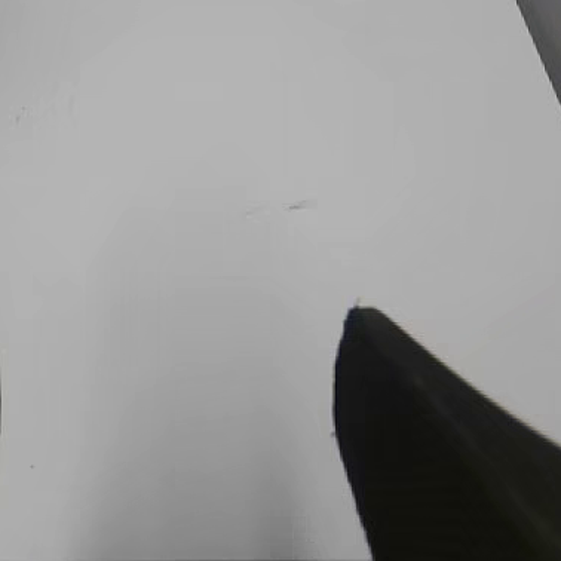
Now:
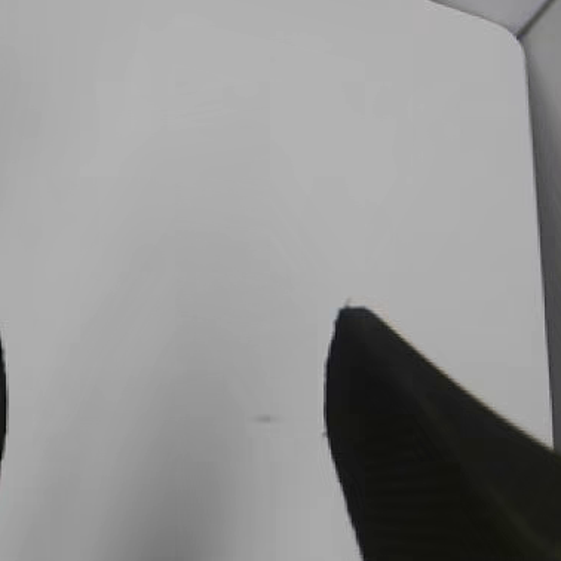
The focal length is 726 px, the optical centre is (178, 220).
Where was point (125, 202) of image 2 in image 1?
[110, 62]
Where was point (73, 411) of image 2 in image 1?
[113, 244]
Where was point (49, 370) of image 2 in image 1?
[78, 215]
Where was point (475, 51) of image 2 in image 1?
out of view
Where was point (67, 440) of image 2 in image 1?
[114, 269]
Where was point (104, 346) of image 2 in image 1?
[127, 184]
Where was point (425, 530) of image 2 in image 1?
on the gripper
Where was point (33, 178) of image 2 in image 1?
[13, 61]
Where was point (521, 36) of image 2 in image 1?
out of view
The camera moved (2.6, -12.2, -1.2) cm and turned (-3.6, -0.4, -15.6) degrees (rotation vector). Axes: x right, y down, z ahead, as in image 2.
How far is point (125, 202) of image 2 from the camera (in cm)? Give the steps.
Same point in image 1: (110, 62)
Lens distortion: small
Corrected for the turn = (110, 62) rotated by (3.6, 0.4, 15.6) degrees = (166, 2)
Shift in y = 2 - 202 = -200 px
Pixels from centre = 2 - 220 = -218 px
Depth = (focal length * move down - pixels from centre * move ahead) / shift = (726 * (-12.2) - (-218) * (-1.2)) / (-200) = (-8857.2 - 261.6) / (-200) = -9118.8 / (-200) = 45.6 cm
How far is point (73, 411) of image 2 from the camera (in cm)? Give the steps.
Same point in image 1: (113, 244)
Lens distortion: small
Corrected for the turn = (113, 244) rotated by (3.6, 0.4, 15.6) degrees = (120, 181)
Shift in y = 181 - 411 = -230 px
Pixels from centre = 181 - 220 = -39 px
Depth = (focal length * move down - pixels from centre * move ahead) / shift = (726 * (-12.2) - (-39) * (-1.2)) / (-230) = (-8857.2 - 46.8) / (-230) = -8904 / (-230) = 38.7 cm
